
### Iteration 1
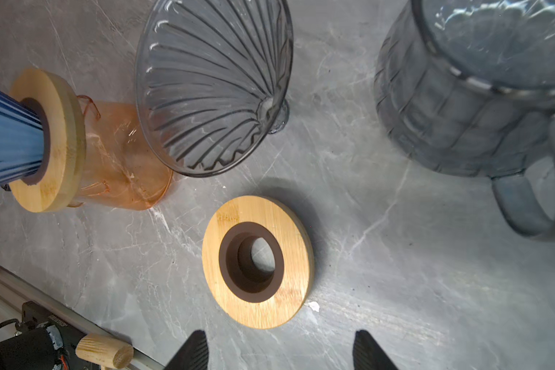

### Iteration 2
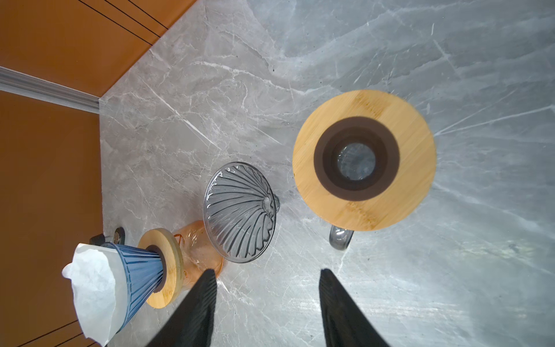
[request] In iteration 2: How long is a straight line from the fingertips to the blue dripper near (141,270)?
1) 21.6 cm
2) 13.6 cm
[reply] 1) 21.6 cm
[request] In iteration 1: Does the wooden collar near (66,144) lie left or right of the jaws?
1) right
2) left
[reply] 2) left
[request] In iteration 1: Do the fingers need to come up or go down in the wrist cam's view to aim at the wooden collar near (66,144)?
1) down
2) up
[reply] 2) up
